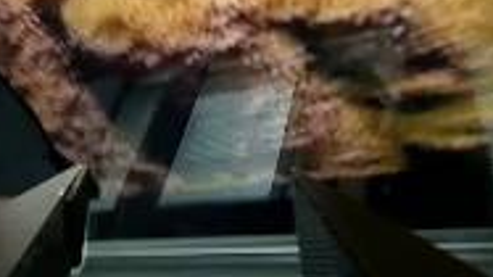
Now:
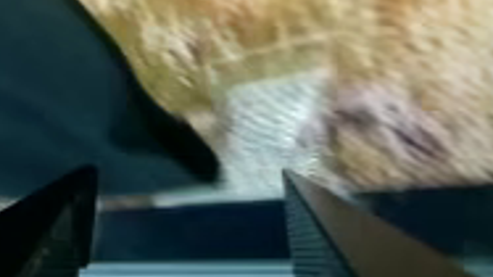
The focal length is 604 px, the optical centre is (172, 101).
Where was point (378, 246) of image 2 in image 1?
on the gripper
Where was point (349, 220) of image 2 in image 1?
on the gripper
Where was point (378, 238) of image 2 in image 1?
on the gripper
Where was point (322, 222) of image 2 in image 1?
on the gripper
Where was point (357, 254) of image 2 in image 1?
on the gripper
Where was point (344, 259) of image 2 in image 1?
on the gripper
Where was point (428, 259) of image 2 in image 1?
on the gripper
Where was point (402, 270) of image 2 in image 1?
on the gripper
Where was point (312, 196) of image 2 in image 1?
on the gripper
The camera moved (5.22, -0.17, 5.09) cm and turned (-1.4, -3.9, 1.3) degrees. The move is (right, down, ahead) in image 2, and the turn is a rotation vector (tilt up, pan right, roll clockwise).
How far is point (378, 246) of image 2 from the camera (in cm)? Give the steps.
In image 1: it moves with the camera, so can't triangulate
Depth ≈ 11.5 cm
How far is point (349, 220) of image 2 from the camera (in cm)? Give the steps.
In image 1: it moves with the camera, so can't triangulate
Depth ≈ 12.8 cm
